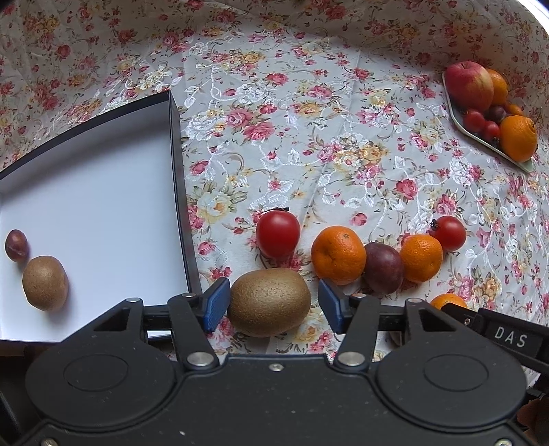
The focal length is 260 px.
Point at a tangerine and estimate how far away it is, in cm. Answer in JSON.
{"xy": [338, 253], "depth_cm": 16.9}
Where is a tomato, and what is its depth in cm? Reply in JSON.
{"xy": [279, 228], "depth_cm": 18.1}
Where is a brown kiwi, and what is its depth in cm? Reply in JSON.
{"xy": [269, 301], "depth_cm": 13.7}
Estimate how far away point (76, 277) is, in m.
0.183
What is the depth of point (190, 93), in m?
0.257
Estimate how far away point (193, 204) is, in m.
0.213
